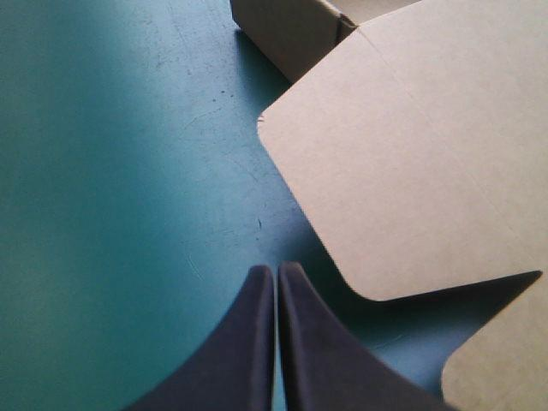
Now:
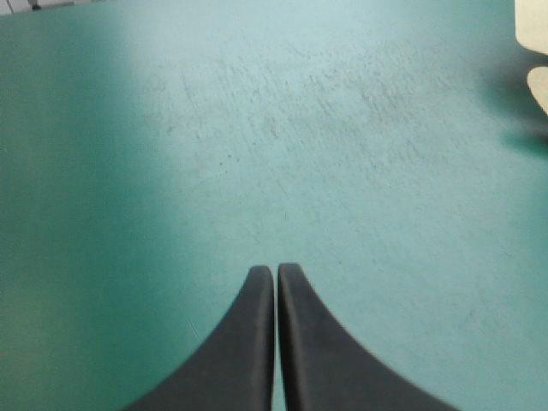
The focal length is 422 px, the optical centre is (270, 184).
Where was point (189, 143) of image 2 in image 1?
[180, 79]
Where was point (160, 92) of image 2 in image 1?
[146, 26]
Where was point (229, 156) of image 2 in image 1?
[222, 92]
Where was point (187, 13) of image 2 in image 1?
out of view
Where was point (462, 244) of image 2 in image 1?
hidden
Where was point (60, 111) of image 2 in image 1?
[42, 49]
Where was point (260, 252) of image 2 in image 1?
[258, 189]
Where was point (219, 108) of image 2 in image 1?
[210, 41]
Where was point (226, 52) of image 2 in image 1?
out of view
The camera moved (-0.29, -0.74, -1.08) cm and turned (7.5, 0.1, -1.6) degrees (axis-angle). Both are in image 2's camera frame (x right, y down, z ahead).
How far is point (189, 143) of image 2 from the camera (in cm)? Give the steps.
In image 1: (180, 79)
Lens distortion: small
Without the rotation = (180, 79) rotated by (-7.5, -0.1, 1.6) degrees = (184, 134)
Parallax in y = 134 - 143 = -9 px, too small to triangulate
Estimated depth: about 41.4 cm
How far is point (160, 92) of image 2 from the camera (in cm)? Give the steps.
In image 1: (146, 26)
Lens distortion: small
Without the rotation = (146, 26) rotated by (-7.5, -0.1, 1.6) degrees = (154, 83)
Parallax in y = 83 - 92 = -9 px, too small to triangulate
Estimated depth: about 47.3 cm
